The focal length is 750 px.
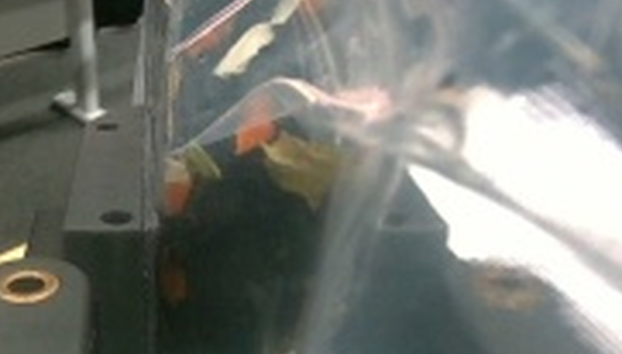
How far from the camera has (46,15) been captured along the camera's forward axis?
1.806 meters

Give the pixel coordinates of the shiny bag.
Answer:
(338, 142)

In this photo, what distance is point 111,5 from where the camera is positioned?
238.4 centimetres

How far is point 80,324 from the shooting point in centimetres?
6.8

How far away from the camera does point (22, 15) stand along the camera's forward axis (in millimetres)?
1755
